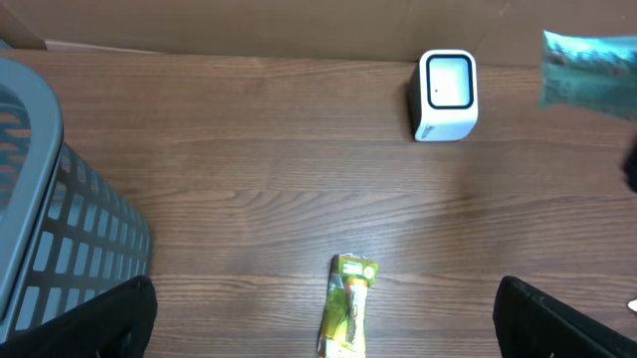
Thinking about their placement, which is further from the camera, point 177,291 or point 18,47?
point 18,47

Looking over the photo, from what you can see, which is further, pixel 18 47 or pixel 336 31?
pixel 18 47

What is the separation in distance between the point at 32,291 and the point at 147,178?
0.962 ft

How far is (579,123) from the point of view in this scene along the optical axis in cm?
56.6

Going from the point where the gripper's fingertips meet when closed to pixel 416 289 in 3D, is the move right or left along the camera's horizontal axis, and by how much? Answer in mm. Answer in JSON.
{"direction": "right", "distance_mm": 135}

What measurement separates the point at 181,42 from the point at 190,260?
38.2 cm

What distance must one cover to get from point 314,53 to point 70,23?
1.366 feet

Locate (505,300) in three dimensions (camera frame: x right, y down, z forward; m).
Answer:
(0.048, 0.032, 0.084)

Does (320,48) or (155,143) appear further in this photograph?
(320,48)

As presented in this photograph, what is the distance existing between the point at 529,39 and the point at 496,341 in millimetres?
624

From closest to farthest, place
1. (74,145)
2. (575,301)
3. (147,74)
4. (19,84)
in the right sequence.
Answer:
1. (19,84)
2. (575,301)
3. (74,145)
4. (147,74)

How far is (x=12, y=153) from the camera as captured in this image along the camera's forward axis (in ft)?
1.038

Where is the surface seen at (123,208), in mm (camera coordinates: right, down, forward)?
(-216, 31, 351)

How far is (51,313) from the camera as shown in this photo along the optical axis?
0.231 m

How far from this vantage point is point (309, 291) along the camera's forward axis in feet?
1.453

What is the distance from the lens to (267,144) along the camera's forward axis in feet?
1.696

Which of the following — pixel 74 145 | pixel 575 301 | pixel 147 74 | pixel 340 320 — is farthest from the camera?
pixel 147 74

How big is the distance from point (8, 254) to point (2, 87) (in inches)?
4.63

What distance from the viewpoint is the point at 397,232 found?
479 millimetres

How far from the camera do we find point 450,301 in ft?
1.470

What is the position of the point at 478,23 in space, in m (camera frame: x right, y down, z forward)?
(0.254, -0.254, 0.518)

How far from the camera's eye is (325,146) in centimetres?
52.2

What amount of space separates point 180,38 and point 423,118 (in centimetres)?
43.6

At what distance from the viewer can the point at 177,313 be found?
0.424 metres

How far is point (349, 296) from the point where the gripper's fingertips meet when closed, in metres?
0.342

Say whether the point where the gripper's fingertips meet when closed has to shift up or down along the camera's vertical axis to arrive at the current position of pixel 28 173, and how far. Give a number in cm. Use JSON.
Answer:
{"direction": "up", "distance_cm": 3.8}

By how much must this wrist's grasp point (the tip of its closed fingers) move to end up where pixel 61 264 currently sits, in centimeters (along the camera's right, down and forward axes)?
(-19.6, 3.0, 14.6)
